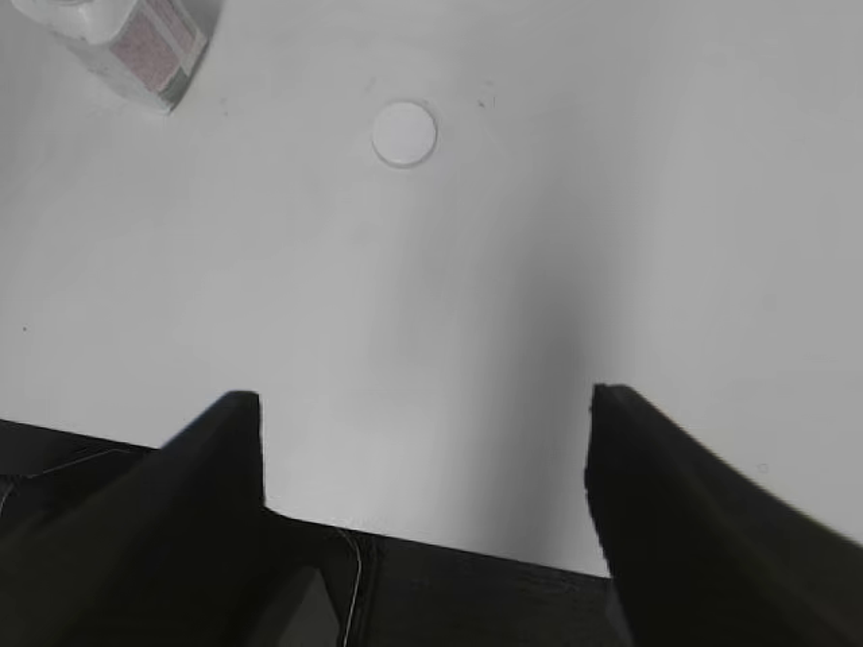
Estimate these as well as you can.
(1) As seen by the hand camera, should the hand move up or down to line up on the bottle?
Solution: up
(2) from the fingertips, is the cap under 8 in away
Solution: no
(3) what sideways move puts the gripper in line with the bottle, in inches? No need to be exact.
Solution: left 6 in
(4) would 7 in of forward travel leave the gripper short of the bottle
Solution: yes
